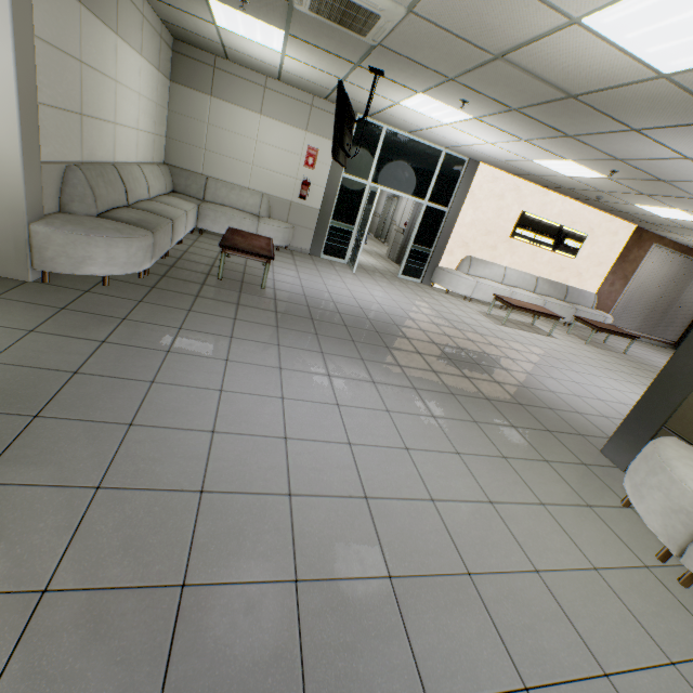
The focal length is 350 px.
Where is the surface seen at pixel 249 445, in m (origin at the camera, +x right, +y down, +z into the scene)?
(-0.66, 0.67, 2.36)

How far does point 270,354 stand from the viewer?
358 centimetres

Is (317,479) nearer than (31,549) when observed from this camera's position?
No

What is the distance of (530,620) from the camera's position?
183 cm

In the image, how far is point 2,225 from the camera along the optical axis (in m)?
3.22

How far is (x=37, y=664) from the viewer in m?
1.17

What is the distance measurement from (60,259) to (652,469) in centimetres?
562

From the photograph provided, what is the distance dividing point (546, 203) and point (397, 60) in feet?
23.7

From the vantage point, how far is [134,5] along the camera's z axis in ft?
15.5

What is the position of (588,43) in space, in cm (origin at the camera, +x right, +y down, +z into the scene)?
(194, -243, 278)

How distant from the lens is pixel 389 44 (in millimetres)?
3928

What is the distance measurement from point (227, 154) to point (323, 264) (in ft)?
10.2

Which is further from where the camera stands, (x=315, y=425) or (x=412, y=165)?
(x=412, y=165)

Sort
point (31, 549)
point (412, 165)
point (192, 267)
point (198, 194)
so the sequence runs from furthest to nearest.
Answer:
point (412, 165), point (198, 194), point (192, 267), point (31, 549)

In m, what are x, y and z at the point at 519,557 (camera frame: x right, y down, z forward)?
(1.09, 1.32, 2.18)

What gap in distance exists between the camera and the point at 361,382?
361 cm

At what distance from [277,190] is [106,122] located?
3966 millimetres

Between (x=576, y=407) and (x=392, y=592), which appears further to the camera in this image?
(x=576, y=407)

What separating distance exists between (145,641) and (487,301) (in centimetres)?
979

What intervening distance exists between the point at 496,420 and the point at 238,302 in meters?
3.45

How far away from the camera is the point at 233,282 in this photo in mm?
5273

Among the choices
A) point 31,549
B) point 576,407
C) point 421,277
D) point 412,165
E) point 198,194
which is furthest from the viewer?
point 421,277

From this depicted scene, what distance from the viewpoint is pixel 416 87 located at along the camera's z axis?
4961mm
